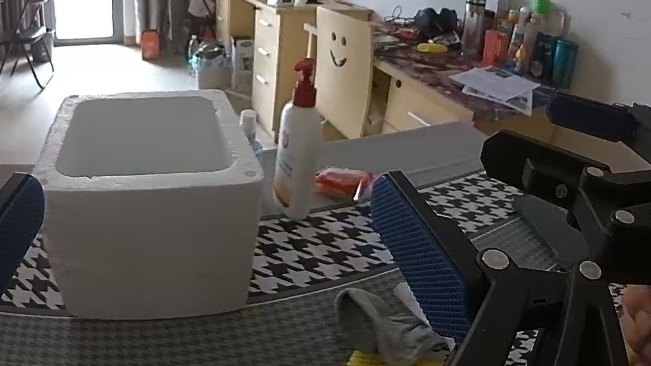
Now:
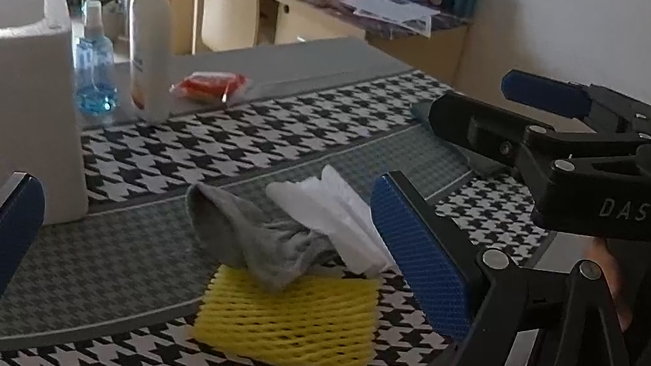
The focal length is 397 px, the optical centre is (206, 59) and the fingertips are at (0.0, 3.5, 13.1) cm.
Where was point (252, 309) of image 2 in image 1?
out of view
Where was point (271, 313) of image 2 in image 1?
out of view
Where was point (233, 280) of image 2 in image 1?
[365, 363]
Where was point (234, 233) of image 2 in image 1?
[372, 330]
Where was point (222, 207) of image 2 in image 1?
[365, 309]
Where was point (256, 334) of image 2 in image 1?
out of view
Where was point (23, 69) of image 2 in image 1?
[218, 210]
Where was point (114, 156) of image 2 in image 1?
[262, 251]
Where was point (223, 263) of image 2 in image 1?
[357, 349]
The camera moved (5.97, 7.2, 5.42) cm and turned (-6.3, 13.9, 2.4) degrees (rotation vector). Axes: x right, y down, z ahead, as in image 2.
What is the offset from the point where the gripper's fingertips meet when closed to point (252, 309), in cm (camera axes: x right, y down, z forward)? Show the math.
Same point in image 1: out of view, so can't triangulate
Estimated depth ≈ 21.7 cm
Right of the camera ≈ 2.9 cm
Down from the camera ≈ 16.0 cm
Offset = (right, down, depth) − fingertips = (2.9, 16.0, 21.7) − (0.0, 3.5, 13.1) = (2.9, 12.5, 8.6) cm
Is that point where the fingertips would close? no
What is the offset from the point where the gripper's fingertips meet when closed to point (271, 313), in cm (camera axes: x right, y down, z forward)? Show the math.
Same point in image 1: out of view, so can't triangulate
Estimated depth ≈ 21.1 cm
Right of the camera ≈ 4.1 cm
Down from the camera ≈ 16.0 cm
Offset = (right, down, depth) − fingertips = (4.1, 16.0, 21.1) − (0.0, 3.5, 13.1) = (4.1, 12.5, 8.0) cm
Is that point where the fingertips would close? no
